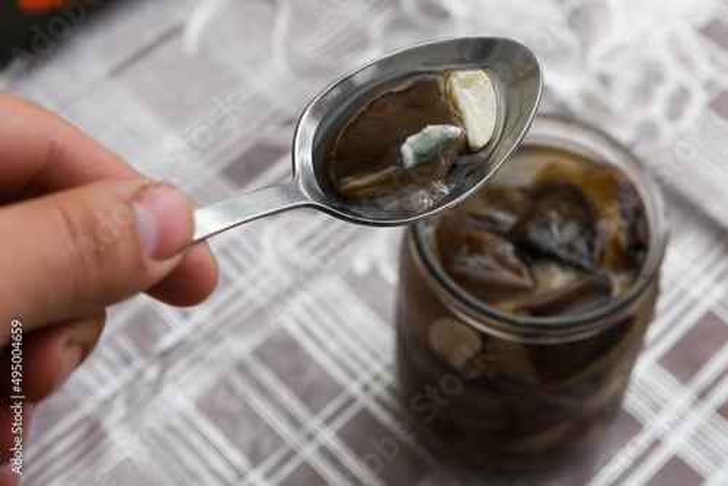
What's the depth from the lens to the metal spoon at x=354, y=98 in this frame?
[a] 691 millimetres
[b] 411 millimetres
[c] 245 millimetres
b
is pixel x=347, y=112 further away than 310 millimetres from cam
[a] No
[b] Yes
b
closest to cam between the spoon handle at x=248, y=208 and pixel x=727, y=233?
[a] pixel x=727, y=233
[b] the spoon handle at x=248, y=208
b
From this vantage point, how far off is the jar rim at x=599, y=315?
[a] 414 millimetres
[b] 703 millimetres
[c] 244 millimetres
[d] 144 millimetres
a
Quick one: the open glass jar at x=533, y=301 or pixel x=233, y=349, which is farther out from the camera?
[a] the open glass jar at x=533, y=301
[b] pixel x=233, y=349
b
